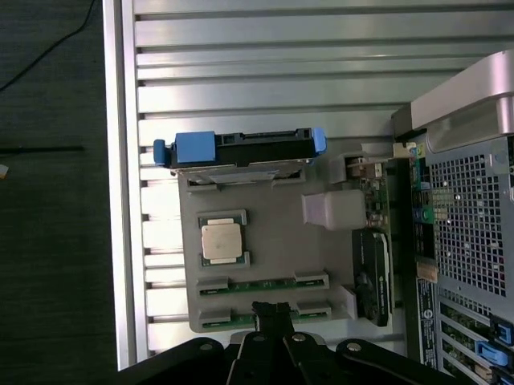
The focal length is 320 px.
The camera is 372 mm above the work surface.
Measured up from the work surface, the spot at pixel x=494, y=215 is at 135 mm.
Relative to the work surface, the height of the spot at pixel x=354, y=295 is 37 mm.
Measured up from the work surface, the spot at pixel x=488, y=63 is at 158 mm.
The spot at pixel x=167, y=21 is 0 mm above the work surface.
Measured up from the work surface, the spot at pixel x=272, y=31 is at 0 mm.
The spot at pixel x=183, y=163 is 156 mm above the work surface.
